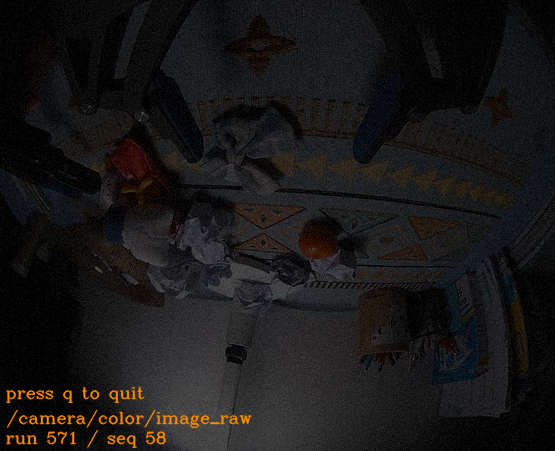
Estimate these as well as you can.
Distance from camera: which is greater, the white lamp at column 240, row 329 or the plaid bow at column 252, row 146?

the white lamp

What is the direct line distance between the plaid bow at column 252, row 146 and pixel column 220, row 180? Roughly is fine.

~6 cm

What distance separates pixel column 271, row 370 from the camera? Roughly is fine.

~33 cm

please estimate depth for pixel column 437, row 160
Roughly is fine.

~14 cm

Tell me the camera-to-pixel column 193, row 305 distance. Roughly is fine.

~41 cm

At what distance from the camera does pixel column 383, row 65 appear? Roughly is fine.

~10 cm

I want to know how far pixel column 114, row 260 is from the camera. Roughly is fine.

~23 cm

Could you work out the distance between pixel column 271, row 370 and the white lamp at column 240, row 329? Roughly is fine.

~12 cm

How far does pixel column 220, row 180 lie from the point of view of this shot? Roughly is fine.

~20 cm

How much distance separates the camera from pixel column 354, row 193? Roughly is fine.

~19 cm

